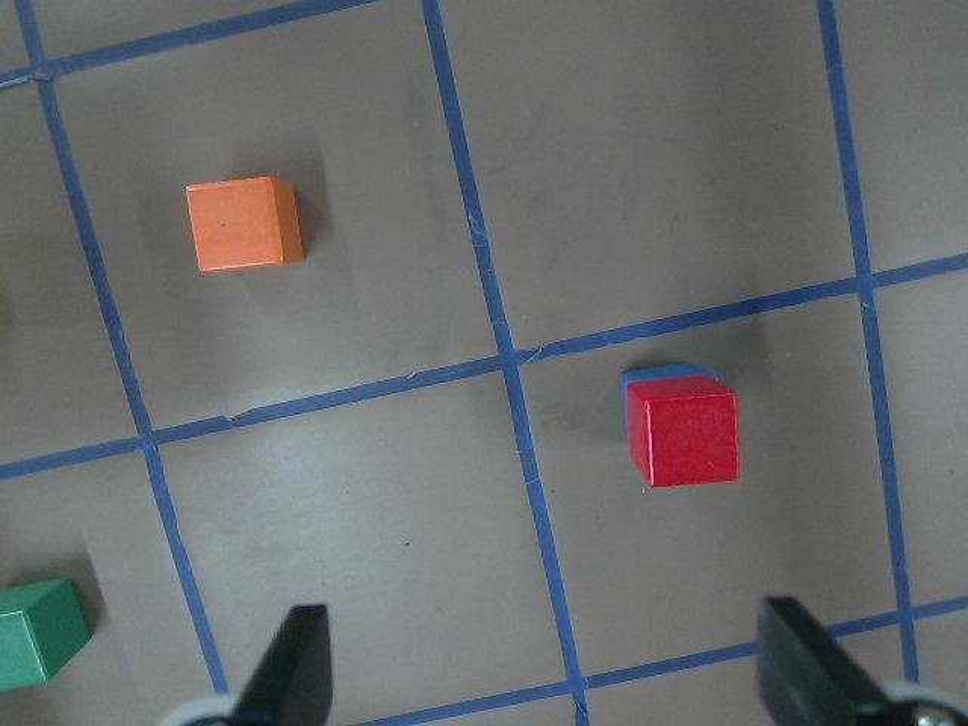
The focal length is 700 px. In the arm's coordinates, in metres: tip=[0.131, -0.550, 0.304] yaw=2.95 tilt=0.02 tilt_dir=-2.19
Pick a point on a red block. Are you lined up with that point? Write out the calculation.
Red block: pixel (684, 422)
Going straight down, the gripper lands at: (502, 407)
Gap right in the picture: about 0.094 m
Gap up in the picture: about 0.004 m
Picture right, in the arm's axes = (cos(yaw), sin(yaw)) = (cos(2.95), sin(2.95)) = (-0.982, 0.190)
Picture up, in the arm's axes = (-sin(yaw), cos(yaw)) = (-0.190, -0.982)
Move = gap right * picture right + gap up * picture up = 0.094 * (-0.982, 0.190) + 0.004 * (-0.190, -0.982) = (-0.093, 0.014) m
New position = tip + move = (0.131, -0.550) + (-0.093, 0.014) = (0.038, -0.536) m
Length of the move = sqrt((-0.093)^2 + 0.014^2) = 0.094 m
Lined up (within 0.02 m)? 0.094 >= 0.02, so no
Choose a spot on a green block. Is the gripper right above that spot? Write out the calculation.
Green block: pixel (41, 620)
Going straight down, the gripper lands at: (502, 407)
Gap right in the picture: about -0.298 m
Gap up in the picture: about -0.127 m
Picture right, in the arm's axes = (cos(yaw), sin(yaw)) = (cos(2.95), sin(2.95)) = (-0.982, 0.190)
Picture up, in the arm's axes = (-sin(yaw), cos(yaw)) = (-0.190, -0.982)
Move = gap right * picture right + gap up * picture up = -0.298 * (-0.982, 0.190) + (-0.127) * (-0.190, -0.982) = (0.317, 0.068) m
New position = tip + move = (0.131, -0.550) + (0.317, 0.068) = (0.448, -0.482) m
Length of the move = sqrt(0.317^2 + 0.068^2) = 0.324 m
Lined up (within 0.02 m)? 0.324 >= 0.02, so no
